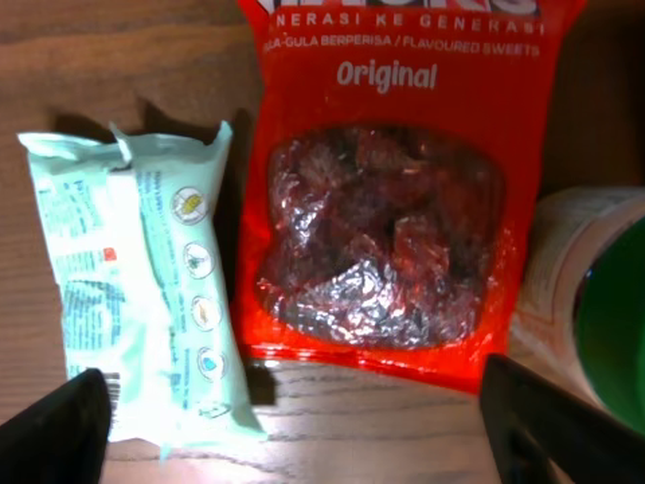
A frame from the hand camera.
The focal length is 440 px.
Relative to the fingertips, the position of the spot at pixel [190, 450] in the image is lower.
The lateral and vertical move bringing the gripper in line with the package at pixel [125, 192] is 55 mm left and 23 mm up.
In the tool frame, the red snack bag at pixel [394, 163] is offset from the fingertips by 34 mm right, 36 mm up and 62 mm forward.
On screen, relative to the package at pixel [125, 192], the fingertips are lower.
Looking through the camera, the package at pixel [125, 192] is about 151 mm away.
